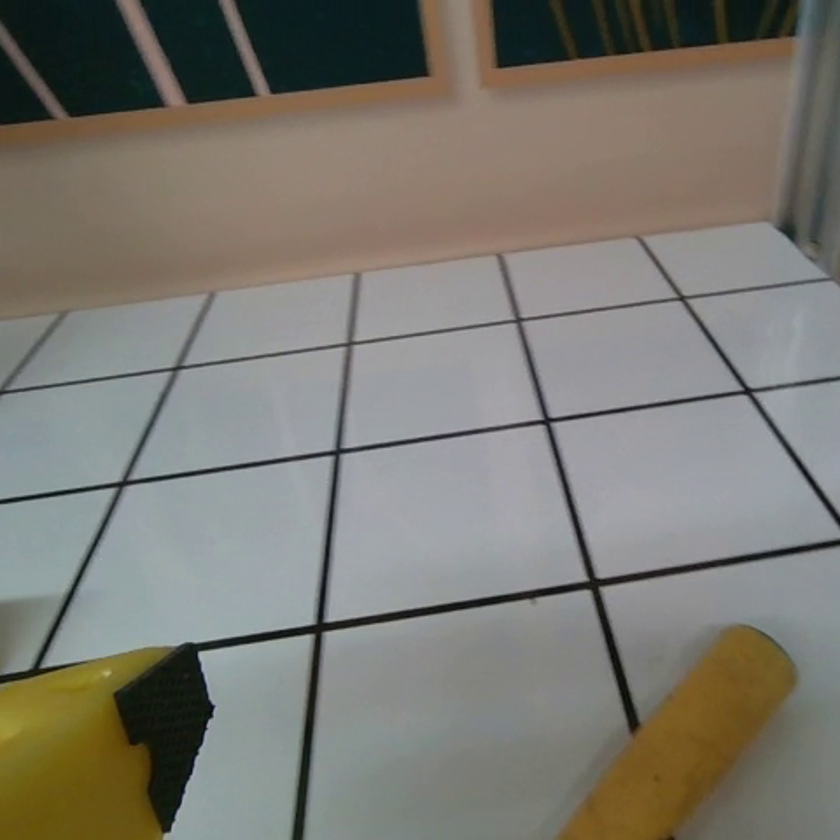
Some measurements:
What planar nudge makes the fingers point straight at the yellow cylinder?
a) 4 cm left / 8 cm down b) 4 cm left / 8 cm up c) 4 cm right / 8 cm up d) 4 cm right / 8 cm down
d
How far forward of the tool tip is the yellow cylinder, along the tool axis?
a) 10 cm b) 17 cm c) 6 cm d) 3 cm
c
